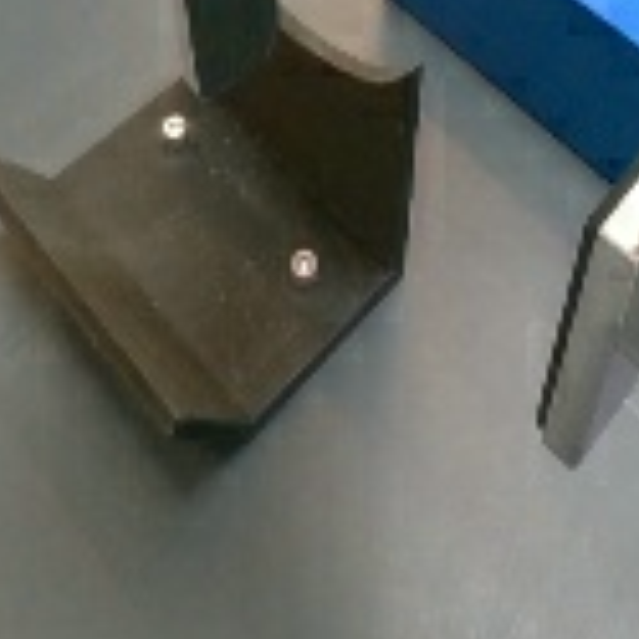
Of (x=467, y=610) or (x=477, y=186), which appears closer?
(x=467, y=610)

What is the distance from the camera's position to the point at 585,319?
12.6cm

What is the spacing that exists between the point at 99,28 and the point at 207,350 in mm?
155

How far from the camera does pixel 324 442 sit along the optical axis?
270mm

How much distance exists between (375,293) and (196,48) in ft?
0.473

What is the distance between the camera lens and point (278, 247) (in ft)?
0.985

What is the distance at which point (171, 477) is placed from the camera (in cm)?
26.4

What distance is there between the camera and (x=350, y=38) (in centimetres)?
36.7

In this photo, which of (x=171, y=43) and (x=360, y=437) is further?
(x=171, y=43)

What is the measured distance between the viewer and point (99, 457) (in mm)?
268

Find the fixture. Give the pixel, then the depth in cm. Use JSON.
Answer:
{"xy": [212, 258], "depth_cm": 29.8}

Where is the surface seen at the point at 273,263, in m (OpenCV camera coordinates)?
(-0.017, -0.015, 0.298)

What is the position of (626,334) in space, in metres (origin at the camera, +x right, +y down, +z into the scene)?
(0.048, 0.002, 0.122)

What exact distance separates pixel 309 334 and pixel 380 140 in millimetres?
57

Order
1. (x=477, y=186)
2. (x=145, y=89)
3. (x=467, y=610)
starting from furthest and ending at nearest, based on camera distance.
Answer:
(x=145, y=89), (x=477, y=186), (x=467, y=610)

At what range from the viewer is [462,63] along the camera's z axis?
14.13 inches

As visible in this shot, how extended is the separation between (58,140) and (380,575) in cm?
19.5

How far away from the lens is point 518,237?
12.26 inches
